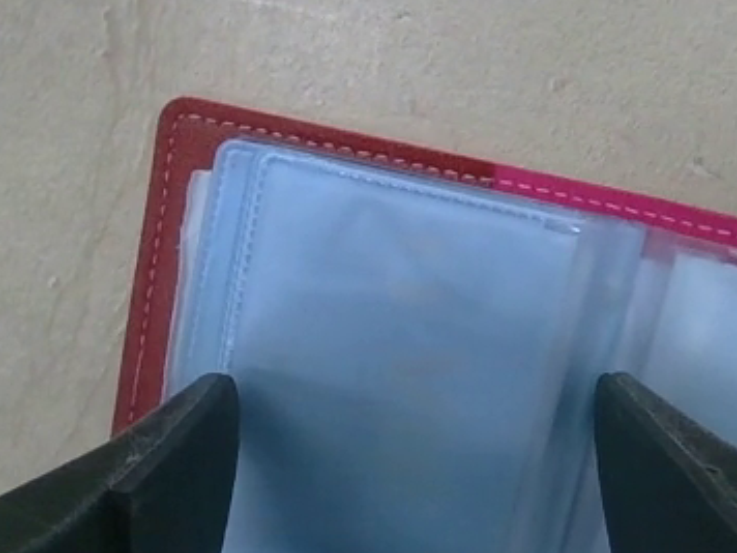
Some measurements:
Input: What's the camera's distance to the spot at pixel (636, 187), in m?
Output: ~0.147 m
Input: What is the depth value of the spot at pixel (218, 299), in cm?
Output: ~15.4 cm
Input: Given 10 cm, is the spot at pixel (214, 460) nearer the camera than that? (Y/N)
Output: N
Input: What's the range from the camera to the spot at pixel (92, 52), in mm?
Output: ~161 mm
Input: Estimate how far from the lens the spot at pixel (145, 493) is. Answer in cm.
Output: ~10.0 cm
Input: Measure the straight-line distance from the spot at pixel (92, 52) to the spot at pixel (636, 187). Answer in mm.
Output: ~97 mm
